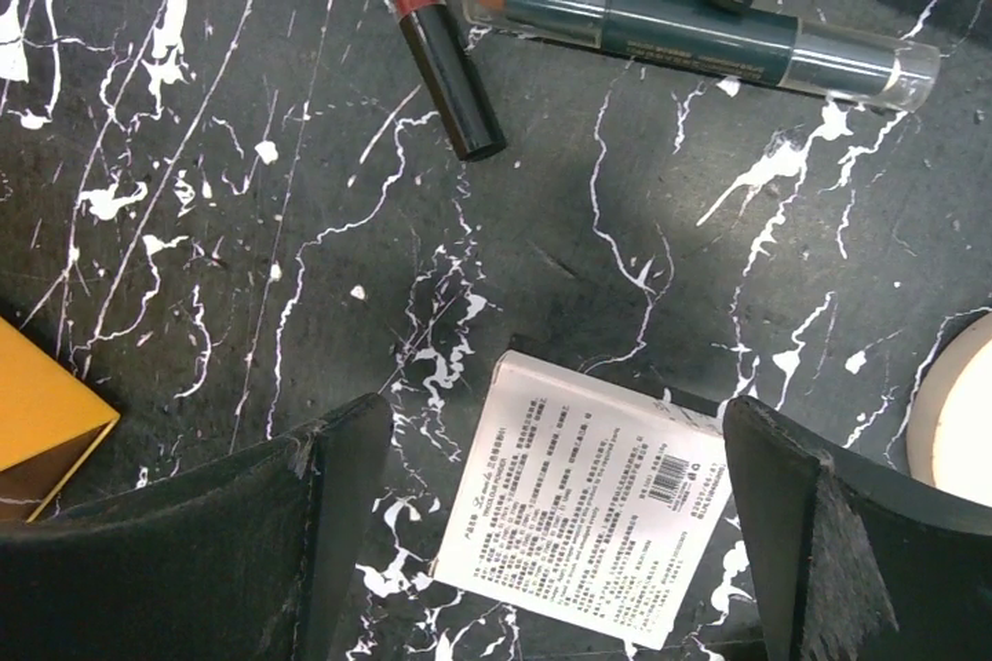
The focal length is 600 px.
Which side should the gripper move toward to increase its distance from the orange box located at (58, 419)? right
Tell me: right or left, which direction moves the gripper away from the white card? left
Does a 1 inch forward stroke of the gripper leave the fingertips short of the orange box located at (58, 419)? no
